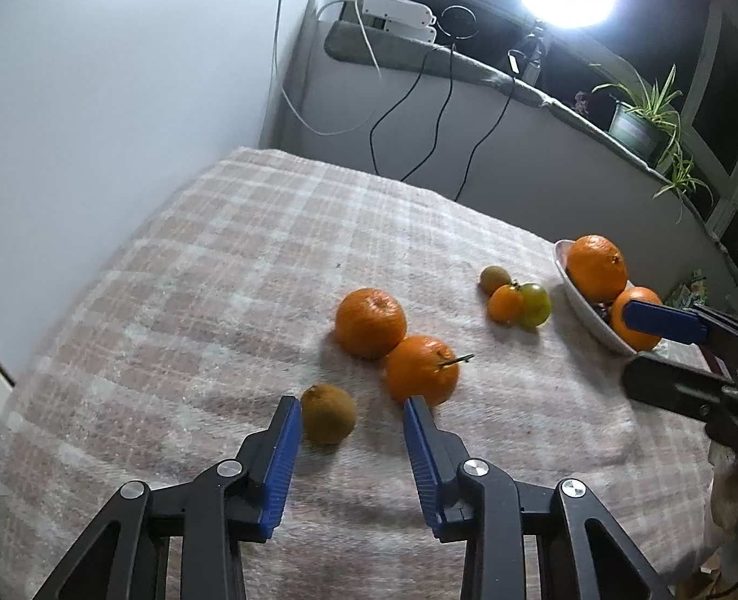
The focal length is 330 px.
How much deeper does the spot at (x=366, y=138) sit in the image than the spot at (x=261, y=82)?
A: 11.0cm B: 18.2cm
B
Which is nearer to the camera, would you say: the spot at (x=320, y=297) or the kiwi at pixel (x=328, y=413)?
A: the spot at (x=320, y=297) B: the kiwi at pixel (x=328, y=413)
B
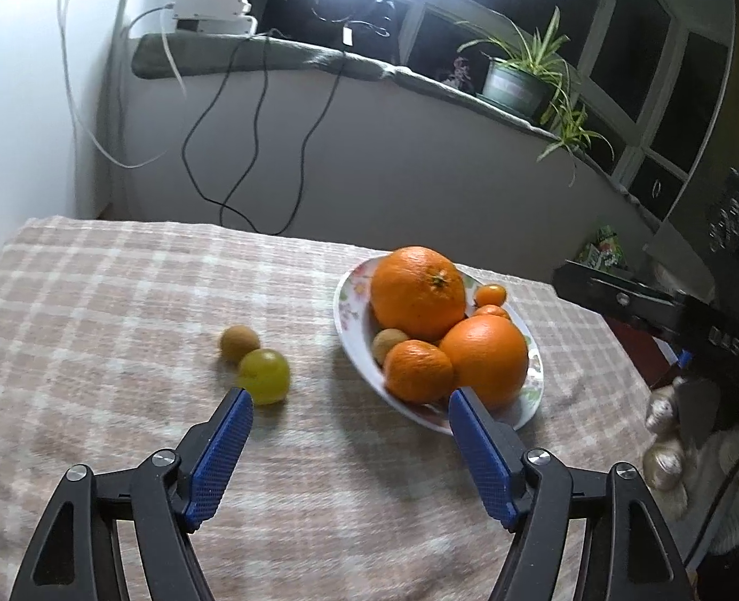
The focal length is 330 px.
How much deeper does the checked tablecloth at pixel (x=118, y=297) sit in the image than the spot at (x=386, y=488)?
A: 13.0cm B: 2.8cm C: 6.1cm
B
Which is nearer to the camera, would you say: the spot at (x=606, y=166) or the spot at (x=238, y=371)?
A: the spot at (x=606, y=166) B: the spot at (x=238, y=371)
B
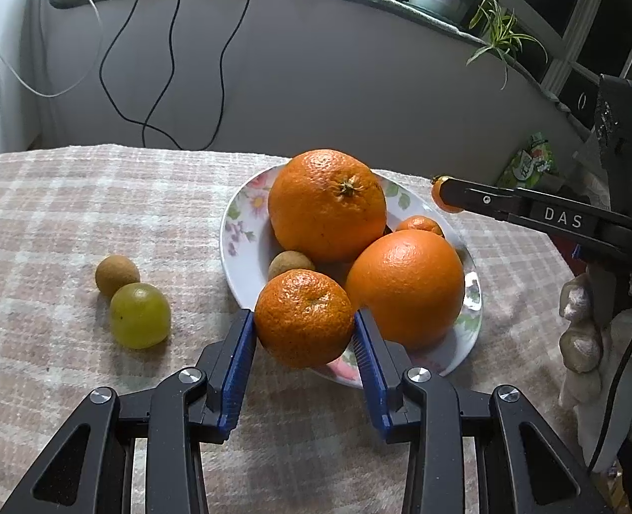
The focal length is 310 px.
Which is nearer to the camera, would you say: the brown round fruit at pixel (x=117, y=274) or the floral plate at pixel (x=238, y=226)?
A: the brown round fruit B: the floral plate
A
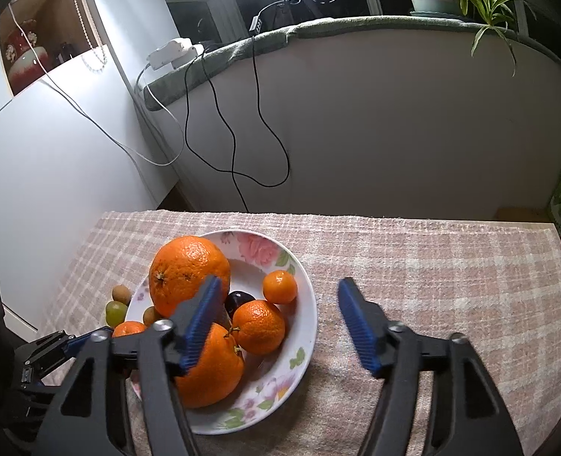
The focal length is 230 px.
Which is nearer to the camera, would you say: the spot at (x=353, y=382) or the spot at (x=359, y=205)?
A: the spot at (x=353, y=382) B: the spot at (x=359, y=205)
A
